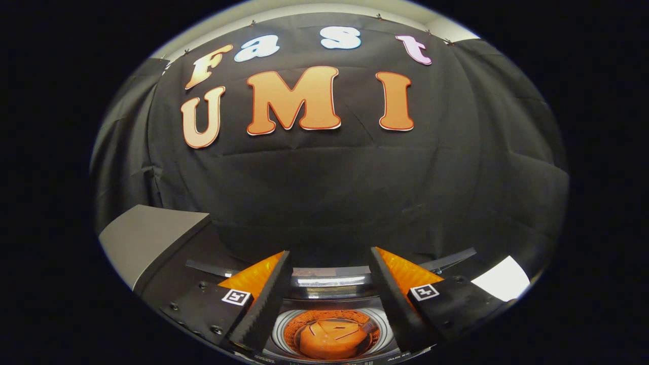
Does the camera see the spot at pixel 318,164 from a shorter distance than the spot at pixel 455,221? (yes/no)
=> yes
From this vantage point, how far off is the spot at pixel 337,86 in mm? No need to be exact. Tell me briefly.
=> I'd say 538mm.
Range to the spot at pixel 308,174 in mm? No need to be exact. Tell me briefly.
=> Estimated at 655mm.
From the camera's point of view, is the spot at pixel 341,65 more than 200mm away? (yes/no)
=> yes
